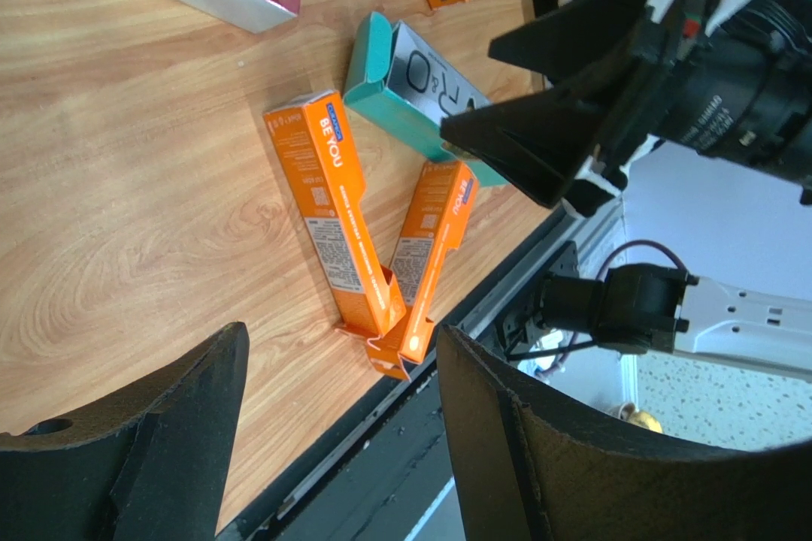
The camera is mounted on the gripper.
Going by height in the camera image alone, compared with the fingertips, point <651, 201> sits higher.
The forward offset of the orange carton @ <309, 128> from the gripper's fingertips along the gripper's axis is 15.6 centimetres.
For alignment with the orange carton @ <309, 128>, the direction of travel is left.
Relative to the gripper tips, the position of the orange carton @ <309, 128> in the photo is higher.
